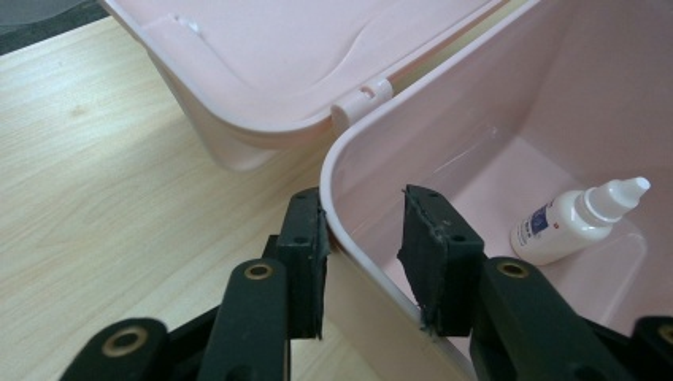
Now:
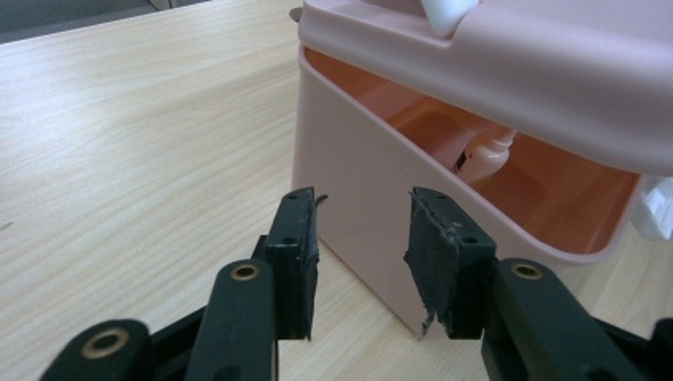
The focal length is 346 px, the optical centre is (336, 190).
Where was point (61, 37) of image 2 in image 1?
[24, 56]
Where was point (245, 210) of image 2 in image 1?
hidden
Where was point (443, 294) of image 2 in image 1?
on the gripper
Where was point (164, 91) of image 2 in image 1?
[156, 128]
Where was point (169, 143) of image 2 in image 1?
[167, 210]
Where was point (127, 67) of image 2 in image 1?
[109, 95]
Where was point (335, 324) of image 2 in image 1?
out of view
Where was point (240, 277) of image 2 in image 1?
on the gripper
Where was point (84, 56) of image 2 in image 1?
[55, 83]
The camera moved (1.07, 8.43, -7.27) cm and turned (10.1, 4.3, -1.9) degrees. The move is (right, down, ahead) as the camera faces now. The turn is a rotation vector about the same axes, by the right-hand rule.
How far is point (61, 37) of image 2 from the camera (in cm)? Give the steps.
Match in image 1: (24, 56)
Lens distortion: small
Without the rotation = (24, 56) rotated by (-10.1, -4.3, 1.9) degrees = (-3, 105)
Disparity in y = 105 − 37 = 68 px
Pixels from centre = 105 − 190 = -85 px
Depth = (focal length × move down − pixels from centre × move ahead) ÷ disparity = (346 × 8.43 − (-85) × (-7.27)) ÷ 68 = (2916.78 − 617.95) ÷ 68 = 2298.83 ÷ 68 = 33.8 cm
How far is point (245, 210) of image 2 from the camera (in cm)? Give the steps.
Match in image 1: hidden, so can't triangulate
Depth by eye ≈ 25.2 cm
